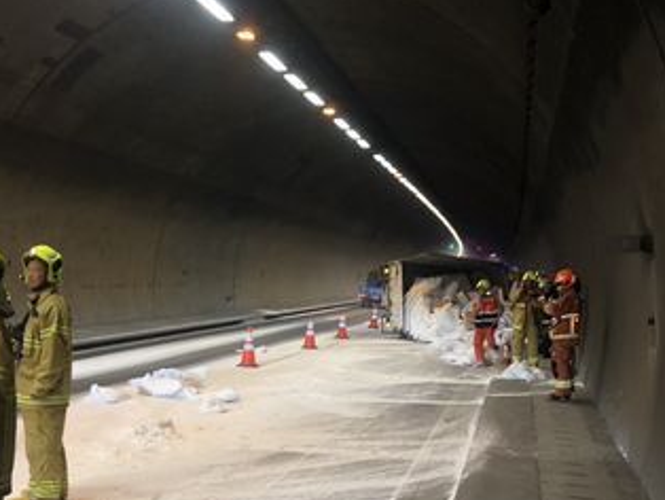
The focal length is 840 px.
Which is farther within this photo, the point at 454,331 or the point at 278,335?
the point at 278,335

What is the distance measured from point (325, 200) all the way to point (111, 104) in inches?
728

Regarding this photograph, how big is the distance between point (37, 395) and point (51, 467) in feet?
1.91

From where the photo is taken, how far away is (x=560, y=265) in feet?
62.4

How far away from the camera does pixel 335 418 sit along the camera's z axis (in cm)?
1010

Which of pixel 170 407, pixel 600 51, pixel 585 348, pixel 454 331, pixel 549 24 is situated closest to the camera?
pixel 600 51

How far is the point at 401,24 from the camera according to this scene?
1278cm

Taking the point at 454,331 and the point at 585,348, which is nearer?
the point at 585,348

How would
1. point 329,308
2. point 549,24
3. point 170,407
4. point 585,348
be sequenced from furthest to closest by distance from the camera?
1. point 329,308
2. point 585,348
3. point 170,407
4. point 549,24

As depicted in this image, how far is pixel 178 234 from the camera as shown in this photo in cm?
2642

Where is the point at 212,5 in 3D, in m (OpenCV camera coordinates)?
(-1.89, -3.81, 13.20)

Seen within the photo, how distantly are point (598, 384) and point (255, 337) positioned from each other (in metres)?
13.3

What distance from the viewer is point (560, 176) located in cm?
1415

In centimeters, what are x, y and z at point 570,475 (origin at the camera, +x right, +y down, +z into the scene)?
(207, 198, 743)

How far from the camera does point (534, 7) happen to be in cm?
787

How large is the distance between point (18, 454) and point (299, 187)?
24176mm

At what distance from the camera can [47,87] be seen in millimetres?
15521

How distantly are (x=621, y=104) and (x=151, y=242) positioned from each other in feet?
64.3

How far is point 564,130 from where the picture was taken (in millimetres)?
11282

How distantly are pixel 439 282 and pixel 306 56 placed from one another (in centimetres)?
819

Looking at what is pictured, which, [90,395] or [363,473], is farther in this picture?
[90,395]

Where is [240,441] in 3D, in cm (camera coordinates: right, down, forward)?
(-96, 200, 860)

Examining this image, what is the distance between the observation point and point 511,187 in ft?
81.1
